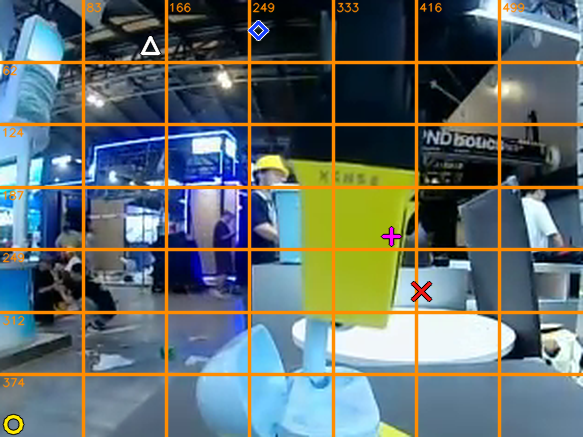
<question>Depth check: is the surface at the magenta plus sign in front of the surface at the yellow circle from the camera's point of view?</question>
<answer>yes</answer>
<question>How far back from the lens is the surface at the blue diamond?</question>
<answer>roughly 5.47 metres</answer>
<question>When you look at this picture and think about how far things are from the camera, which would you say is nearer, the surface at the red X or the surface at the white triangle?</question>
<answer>the surface at the red X</answer>
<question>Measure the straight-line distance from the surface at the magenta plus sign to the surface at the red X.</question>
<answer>roughly 1.44 metres</answer>
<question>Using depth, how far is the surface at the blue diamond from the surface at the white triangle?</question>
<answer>roughly 1.72 metres</answer>
